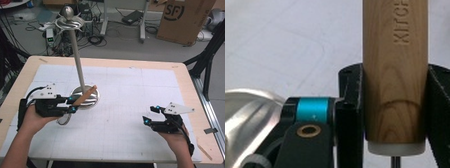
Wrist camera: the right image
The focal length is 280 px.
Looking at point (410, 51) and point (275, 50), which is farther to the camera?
point (275, 50)

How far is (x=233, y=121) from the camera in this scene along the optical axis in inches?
10.68

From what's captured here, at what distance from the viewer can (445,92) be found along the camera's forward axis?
0.07 m

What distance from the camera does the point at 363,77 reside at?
0.284 ft

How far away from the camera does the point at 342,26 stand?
38.1cm

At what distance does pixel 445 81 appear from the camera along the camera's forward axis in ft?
0.25

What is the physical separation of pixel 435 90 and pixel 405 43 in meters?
0.02

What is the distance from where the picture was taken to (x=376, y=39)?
0.274 ft

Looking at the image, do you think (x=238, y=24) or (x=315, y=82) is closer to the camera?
(x=315, y=82)

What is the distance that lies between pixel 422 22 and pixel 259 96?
23.9 centimetres

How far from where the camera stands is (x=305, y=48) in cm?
35.1

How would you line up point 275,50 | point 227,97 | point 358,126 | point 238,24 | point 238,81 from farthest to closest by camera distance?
point 238,24 > point 275,50 > point 238,81 > point 227,97 > point 358,126

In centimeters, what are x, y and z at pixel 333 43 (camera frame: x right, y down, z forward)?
(-0.4, -5.3, 35.7)

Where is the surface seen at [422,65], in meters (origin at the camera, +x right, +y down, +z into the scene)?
(0.026, -0.005, 0.083)

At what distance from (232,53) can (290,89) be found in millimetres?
95

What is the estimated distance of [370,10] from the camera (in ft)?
0.28

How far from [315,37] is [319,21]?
0.04 metres

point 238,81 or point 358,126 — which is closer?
point 358,126

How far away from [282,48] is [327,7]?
0.11 meters

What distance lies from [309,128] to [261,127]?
21.0 cm

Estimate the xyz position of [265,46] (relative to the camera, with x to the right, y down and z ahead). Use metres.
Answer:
(-0.087, -0.046, 0.354)

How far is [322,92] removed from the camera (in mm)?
301

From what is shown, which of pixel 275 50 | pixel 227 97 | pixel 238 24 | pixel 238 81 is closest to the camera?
pixel 227 97
